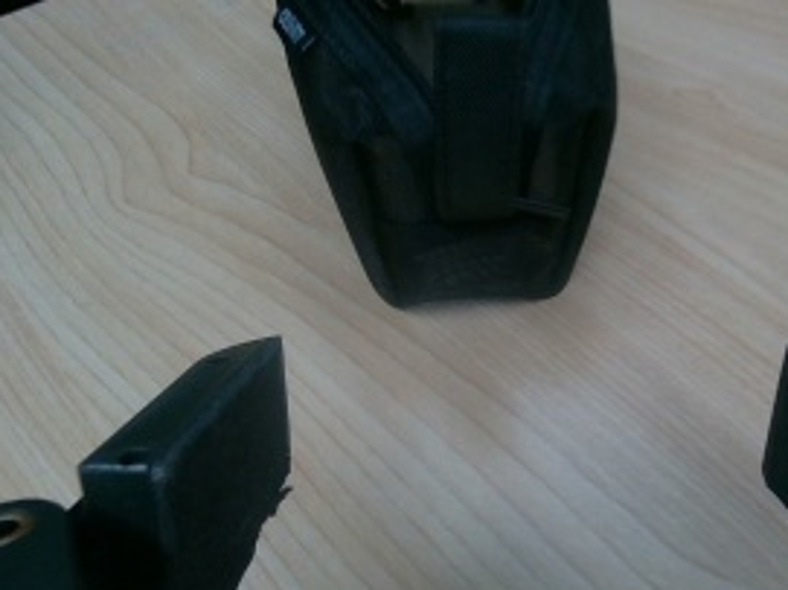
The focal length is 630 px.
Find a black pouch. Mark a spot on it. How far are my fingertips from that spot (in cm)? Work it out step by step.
Where the fingertips would meet: pixel (514, 385), depth ≈ 11.2 cm
Black pouch: pixel (457, 91), depth ≈ 12.6 cm
Forward = object depth − fingertip depth = 12.6 − 11.2 = 1.4 cm
Right of the fingertips ≈ -1.0 cm
Down from the fingertips ≈ -5.8 cm
Total distance = √(forward² + right² + down²) = √(1.4² + (-1.0)² + (-5.8)²) = 6.0 cm
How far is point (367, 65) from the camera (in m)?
0.142
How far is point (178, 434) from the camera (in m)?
0.068
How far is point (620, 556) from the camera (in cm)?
14.0
